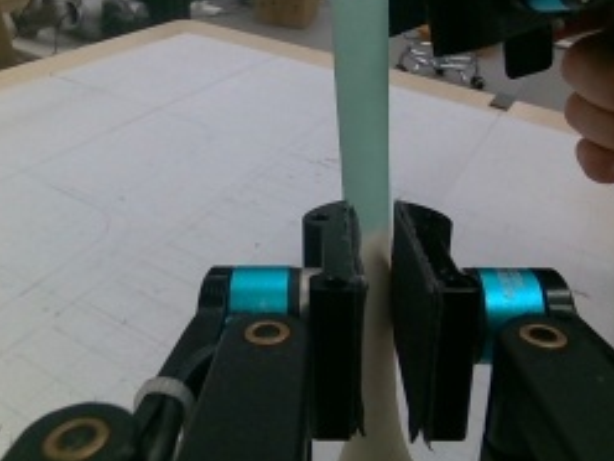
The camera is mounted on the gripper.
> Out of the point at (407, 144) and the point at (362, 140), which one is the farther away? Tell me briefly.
Farther: the point at (407, 144)
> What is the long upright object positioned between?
The two gripper jaws
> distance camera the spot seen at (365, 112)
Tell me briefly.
It's about 10.0 centimetres away.
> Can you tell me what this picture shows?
A two-jawed gripper reaches over a large pale table around a long upright object, with part of someone's hand at the right edge and a cluttered room behind.
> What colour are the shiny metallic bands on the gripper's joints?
They are bright blue.
